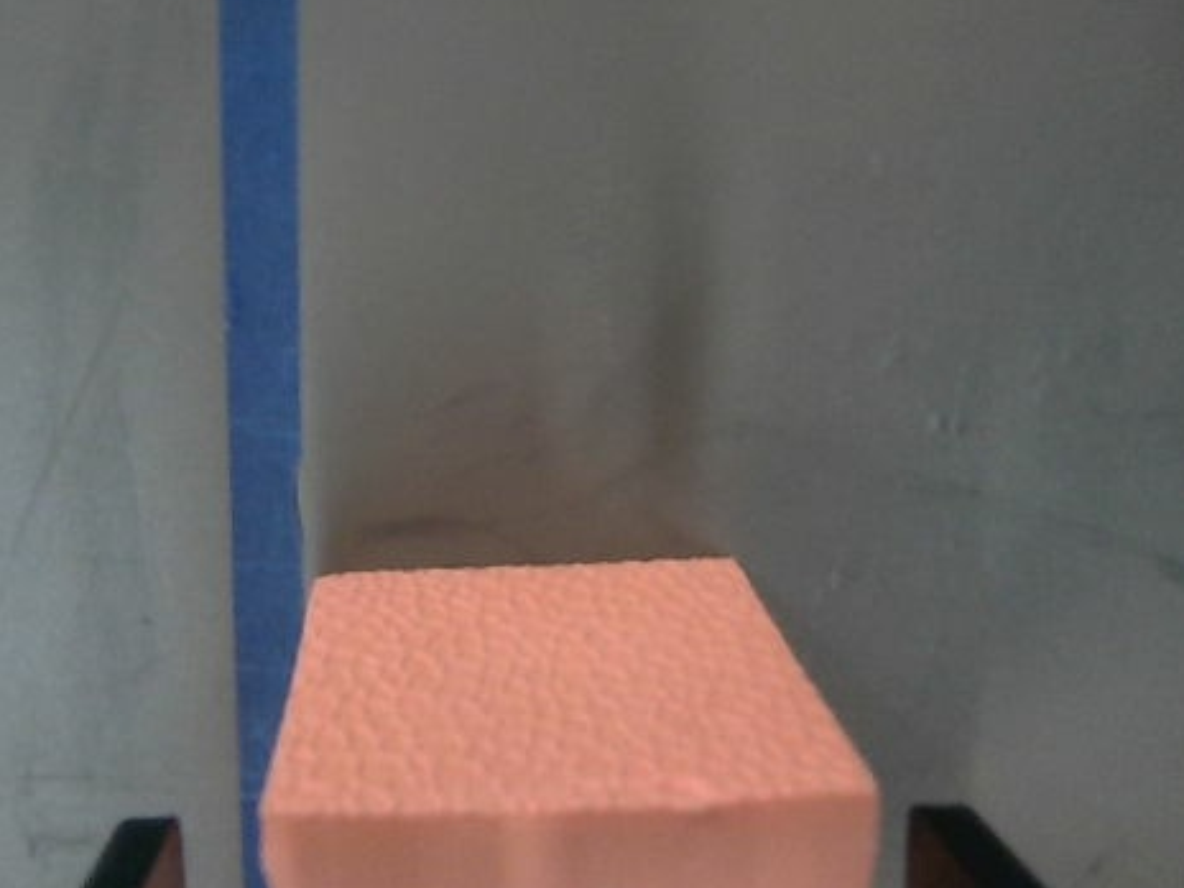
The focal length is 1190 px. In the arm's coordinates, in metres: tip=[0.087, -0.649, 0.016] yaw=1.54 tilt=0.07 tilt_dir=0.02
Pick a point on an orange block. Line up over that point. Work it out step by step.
Orange block: at (565, 792)
Where the gripper would land: (529, 780)
Offset right in the image ≈ 0.000 m
Offset up in the image ≈ 0.029 m
Image right, in the arm's axes = (cos(yaw), sin(yaw)) = (cos(1.54), sin(1.54)) = (0.031, 1.000)
Image up, in the arm's axes = (-sin(yaw), cos(yaw)) = (-1.000, 0.031)
Move = offset right × image right + offset up × image up = 0.000 × (0.031, 1.000) + 0.029 × (-1.000, 0.031) = (-0.029, 0.001) m
Target = tip + move = (0.087, -0.649) + (-0.029, 0.001) = (0.058, -0.648) m
Distance to move = √((-0.029)² + 0.001²) = 0.029 m
Lined up before the move (within 0.02 m)? 0.029 ≥ 0.02, so no
